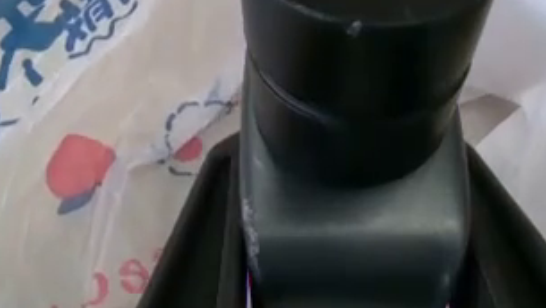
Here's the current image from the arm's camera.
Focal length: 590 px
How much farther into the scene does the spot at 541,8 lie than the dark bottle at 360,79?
12.1 centimetres
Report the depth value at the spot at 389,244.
8.6 centimetres
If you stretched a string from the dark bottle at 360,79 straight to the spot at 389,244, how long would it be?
3.1 centimetres
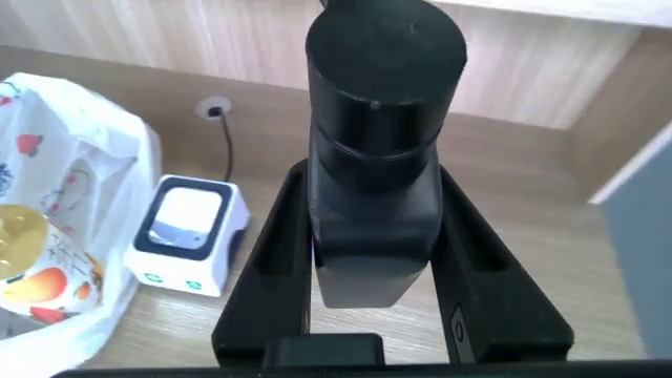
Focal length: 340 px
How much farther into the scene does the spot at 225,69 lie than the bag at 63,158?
14.3 centimetres
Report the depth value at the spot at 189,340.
35.4 centimetres
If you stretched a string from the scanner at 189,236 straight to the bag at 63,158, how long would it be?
26.9 centimetres
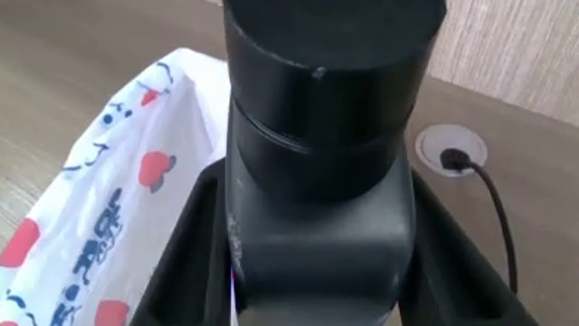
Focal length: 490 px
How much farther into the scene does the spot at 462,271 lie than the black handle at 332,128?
2.3 centimetres
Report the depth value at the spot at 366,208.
8.9 centimetres
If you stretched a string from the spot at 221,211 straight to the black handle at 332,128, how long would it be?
4.4 centimetres
